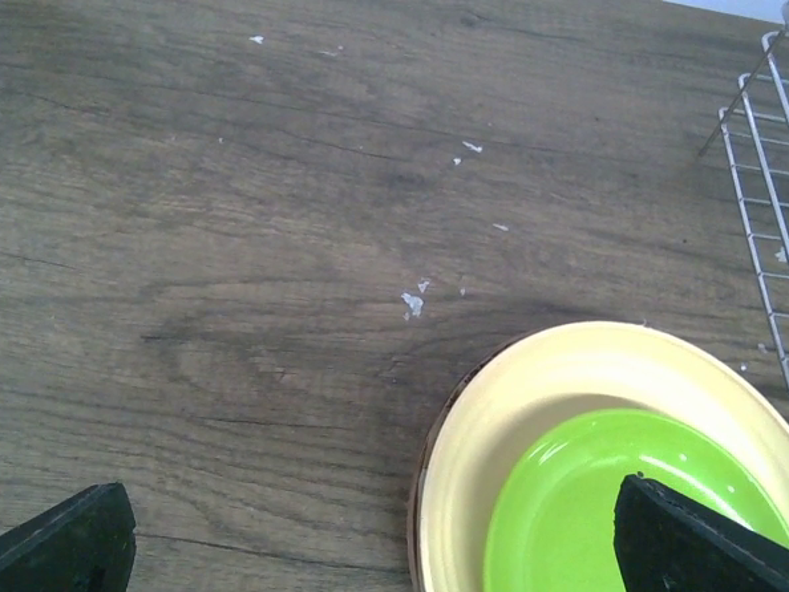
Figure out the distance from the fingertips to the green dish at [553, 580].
The straight-line distance between the gripper tips and the green dish at [553, 580] is 16.7 centimeters.

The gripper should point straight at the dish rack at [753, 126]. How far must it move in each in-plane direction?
Lining up the fingers on the dish rack at [753, 126] means moving them 26.4 centimeters to the right and 4.5 centimeters up.

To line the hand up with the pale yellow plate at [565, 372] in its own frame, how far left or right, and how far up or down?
The sideways and vertical offset from the gripper's axis to the pale yellow plate at [565, 372] is 9.4 centimeters to the right and 5.7 centimeters down.

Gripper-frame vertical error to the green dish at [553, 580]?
For the arm to point straight at the green dish at [553, 580], its up/down shift in gripper coordinates is 12.2 centimeters down.

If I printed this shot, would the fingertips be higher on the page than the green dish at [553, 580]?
Yes.

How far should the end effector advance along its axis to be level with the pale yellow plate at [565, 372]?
Moving straight along its axis, the tool tip reaches the level of the pale yellow plate at [565, 372] after 14.8 centimeters.

